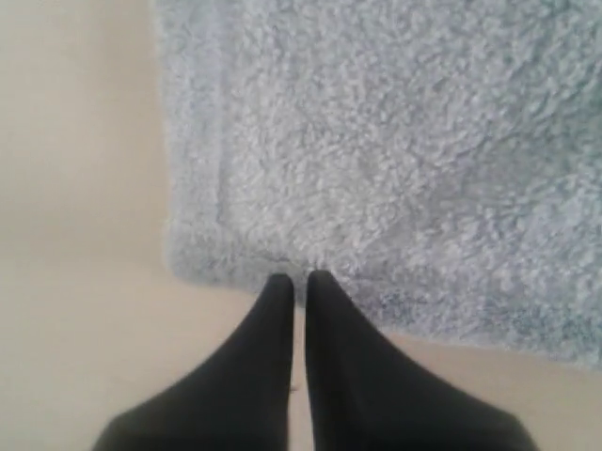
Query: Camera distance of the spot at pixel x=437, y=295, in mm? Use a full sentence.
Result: The camera sees the spot at pixel x=437, y=295 at a depth of 117 mm.
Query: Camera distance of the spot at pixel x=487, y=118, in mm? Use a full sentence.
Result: The camera sees the spot at pixel x=487, y=118 at a depth of 101 mm.
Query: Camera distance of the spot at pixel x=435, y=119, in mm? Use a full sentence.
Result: The camera sees the spot at pixel x=435, y=119 at a depth of 105 mm.
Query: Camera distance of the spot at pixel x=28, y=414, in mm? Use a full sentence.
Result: The camera sees the spot at pixel x=28, y=414 at a depth of 219 mm.
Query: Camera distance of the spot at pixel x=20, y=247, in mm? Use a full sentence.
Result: The camera sees the spot at pixel x=20, y=247 at a depth of 179 mm.
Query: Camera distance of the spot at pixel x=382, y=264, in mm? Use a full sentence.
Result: The camera sees the spot at pixel x=382, y=264 at a depth of 120 mm.
